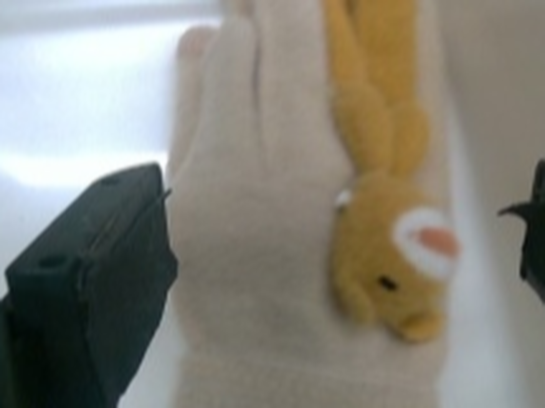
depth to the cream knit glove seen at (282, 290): 6.3 inches
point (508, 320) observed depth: 7.8 inches
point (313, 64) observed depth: 7.1 inches
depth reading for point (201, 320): 6.4 inches
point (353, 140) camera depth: 6.7 inches
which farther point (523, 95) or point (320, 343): point (523, 95)
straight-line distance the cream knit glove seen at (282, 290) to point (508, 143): 4.7 inches
